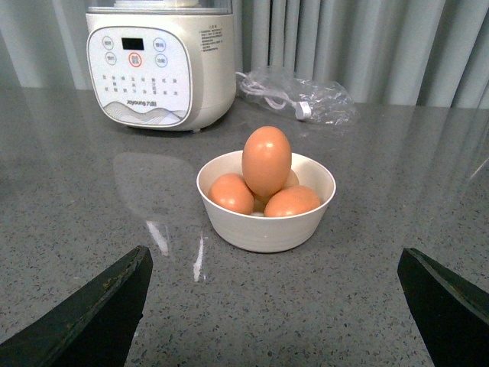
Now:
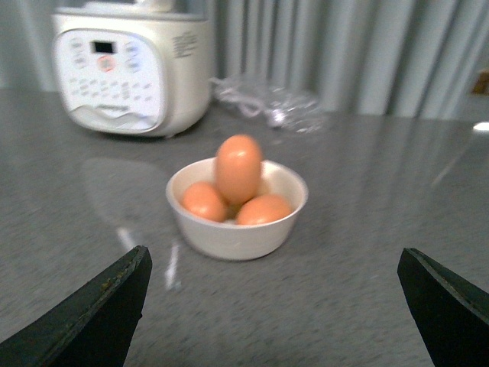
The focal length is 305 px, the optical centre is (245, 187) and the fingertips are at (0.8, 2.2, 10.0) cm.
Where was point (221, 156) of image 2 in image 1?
[249, 147]
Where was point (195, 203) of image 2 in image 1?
[223, 195]
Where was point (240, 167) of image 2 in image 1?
[267, 158]
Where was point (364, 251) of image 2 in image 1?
[396, 245]
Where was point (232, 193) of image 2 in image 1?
[260, 185]
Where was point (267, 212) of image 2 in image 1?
[295, 204]
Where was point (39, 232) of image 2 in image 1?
[75, 223]
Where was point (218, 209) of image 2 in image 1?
[245, 201]
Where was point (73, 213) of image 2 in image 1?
[106, 205]
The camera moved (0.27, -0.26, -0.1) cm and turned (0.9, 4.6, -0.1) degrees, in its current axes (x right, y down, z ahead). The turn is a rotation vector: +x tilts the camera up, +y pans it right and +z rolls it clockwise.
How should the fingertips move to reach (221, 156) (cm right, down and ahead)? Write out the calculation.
Match in image 1: (249, 147)
Lens distortion: small
Corrected for the turn = (249, 147) rotated by (-0.9, -4.6, 0.1) degrees = (225, 152)
Shift in x = 225 − 221 = 4 px, too small to triangulate
Depth ≈ 25.6 cm
Right of the camera = (x − centre x) × depth ÷ focal length = (221 − 245) × 25.6 ÷ 305 = -2.0 cm
Down from the camera = (y − centre y) × depth ÷ focal length = (156 − 187) × 25.6 ÷ 305 = -2.6 cm
From the fingertips = (right, down, depth) − fingertips = (-2.0, -2.6, 25.6) − (0.8, 2.2, 10.0) = (-2.8, -4.8, 15.6) cm
Between the fingers? no
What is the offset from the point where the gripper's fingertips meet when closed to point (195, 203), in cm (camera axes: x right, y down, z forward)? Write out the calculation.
Match in image 1: (223, 195)
Lens distortion: small
Corrected for the turn = (223, 195) rotated by (-0.9, -4.6, 0.1) degrees = (198, 200)
Shift in x = 198 − 195 = 3 px, too small to triangulate
Depth ≈ 25.8 cm
Right of the camera = (x − centre x) × depth ÷ focal length = (195 − 245) × 25.8 ÷ 305 = -4.2 cm
Down from the camera = (y − centre y) × depth ÷ focal length = (203 − 187) × 25.8 ÷ 305 = 1.4 cm
From the fingertips = (right, down, depth) − fingertips = (-4.2, 1.4, 25.8) − (0.8, 2.2, 10.0) = (-5.0, -0.8, 15.8) cm
Between the fingers? no
